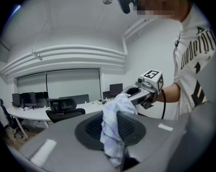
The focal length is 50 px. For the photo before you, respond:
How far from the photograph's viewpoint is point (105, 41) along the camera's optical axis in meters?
1.580

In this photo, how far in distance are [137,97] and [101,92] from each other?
1666mm

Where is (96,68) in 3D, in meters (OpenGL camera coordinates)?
(-0.387, 0.607, -1.754)

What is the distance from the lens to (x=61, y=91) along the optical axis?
1314mm

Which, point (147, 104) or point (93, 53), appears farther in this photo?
point (93, 53)

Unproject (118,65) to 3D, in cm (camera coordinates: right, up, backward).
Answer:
(39.2, 79.7, -193.9)

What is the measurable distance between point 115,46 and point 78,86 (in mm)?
2010

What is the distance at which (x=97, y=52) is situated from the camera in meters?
1.168

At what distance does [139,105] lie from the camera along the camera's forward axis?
5.334 ft

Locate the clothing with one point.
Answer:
[114, 130]

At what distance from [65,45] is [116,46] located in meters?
1.802

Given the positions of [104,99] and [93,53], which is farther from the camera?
[104,99]

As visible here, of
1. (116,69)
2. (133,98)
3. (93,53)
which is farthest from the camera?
(116,69)

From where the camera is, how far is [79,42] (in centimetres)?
122.3

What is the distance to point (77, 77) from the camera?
1.512m

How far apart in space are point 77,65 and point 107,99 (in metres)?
1.331

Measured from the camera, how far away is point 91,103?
1383 mm

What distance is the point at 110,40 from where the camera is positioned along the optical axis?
166.3 centimetres
